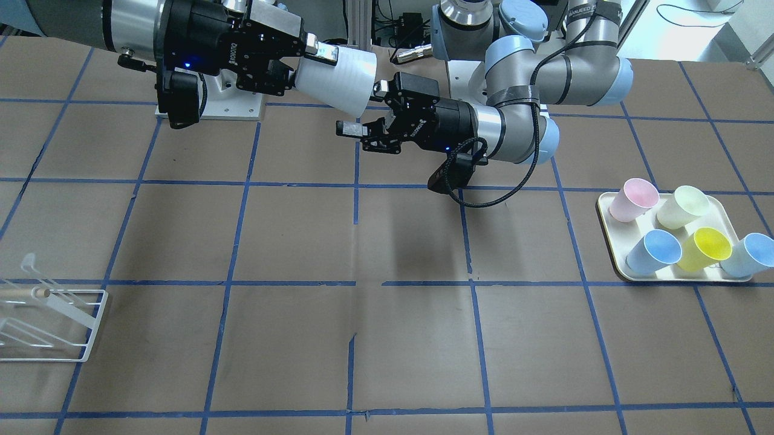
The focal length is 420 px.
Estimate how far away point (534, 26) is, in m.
0.917
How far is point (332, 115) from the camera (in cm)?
107.4
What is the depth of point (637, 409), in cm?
75.8
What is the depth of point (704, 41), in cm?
256.0
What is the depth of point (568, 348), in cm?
80.5
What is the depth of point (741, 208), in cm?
98.9
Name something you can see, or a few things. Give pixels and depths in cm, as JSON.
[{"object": "grey plastic cup", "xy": [347, 86], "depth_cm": 49.3}, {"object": "yellow plastic cup", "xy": [705, 247], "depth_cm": 88.2}, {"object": "pink plastic cup", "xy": [637, 196], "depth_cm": 93.8}, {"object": "cream plastic tray", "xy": [694, 251], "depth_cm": 84.9}, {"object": "pale green plastic cup", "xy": [687, 203], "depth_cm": 92.4}, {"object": "white wire cup rack", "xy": [86, 306], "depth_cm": 79.7}]
